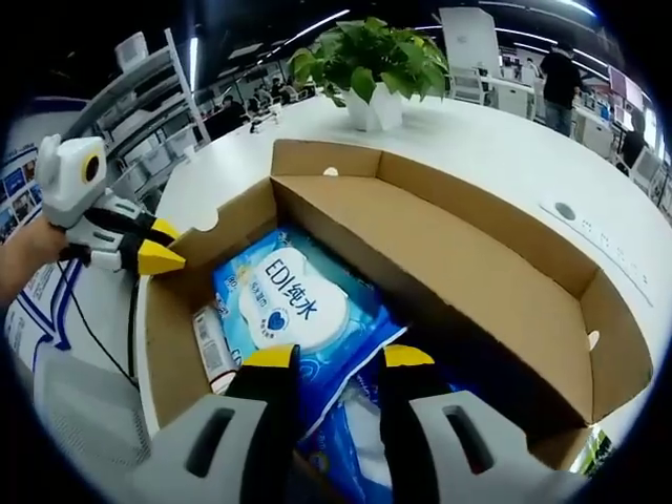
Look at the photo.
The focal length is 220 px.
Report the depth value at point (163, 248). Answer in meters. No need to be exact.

0.15 meters

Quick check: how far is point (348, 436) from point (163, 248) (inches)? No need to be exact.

8 inches

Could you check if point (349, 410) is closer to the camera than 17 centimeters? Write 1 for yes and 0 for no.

1

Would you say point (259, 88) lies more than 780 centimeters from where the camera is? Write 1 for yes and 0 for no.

0

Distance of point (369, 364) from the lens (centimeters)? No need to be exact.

10 centimeters

